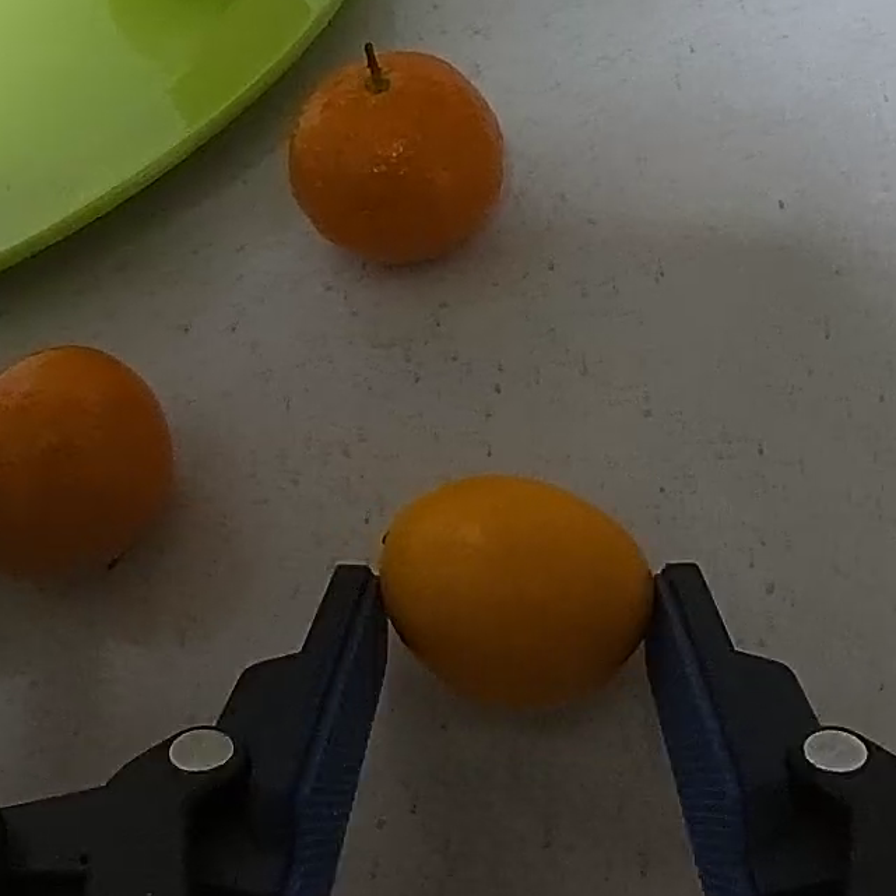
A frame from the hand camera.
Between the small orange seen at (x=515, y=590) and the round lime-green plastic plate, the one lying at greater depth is the round lime-green plastic plate.
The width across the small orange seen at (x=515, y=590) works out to 1.4 inches.
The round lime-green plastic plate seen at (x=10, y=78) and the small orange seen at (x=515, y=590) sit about 8.5 inches from each other.
